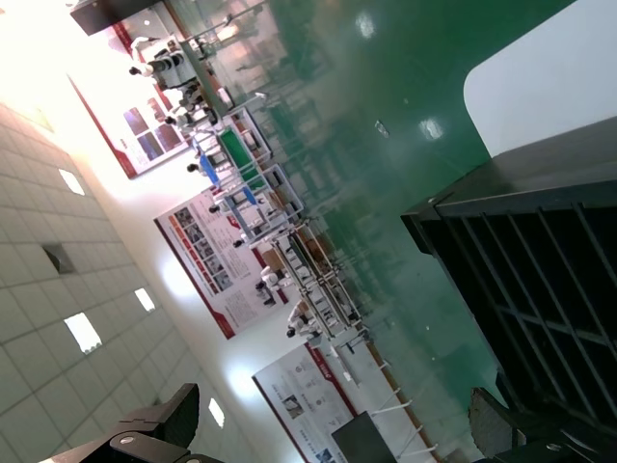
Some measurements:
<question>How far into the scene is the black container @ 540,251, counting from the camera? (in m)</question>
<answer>0.35 meters</answer>
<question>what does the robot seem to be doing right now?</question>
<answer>it's not clear, but the gripper looks open and isn't visibly holding anything.</answer>
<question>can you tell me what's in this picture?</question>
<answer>it's a tilted view of a big room with a shiny floor, posters on a white wall, a row of carts and equipment, and a black slatted object close to the camera.</answer>
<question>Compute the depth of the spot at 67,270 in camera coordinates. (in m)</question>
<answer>5.24 meters</answer>
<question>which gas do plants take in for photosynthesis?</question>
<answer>carbon dioxide</answer>
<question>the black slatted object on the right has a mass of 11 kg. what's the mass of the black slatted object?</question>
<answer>its mass is 11 kg.</answer>
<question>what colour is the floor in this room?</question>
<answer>the floor is green.</answer>
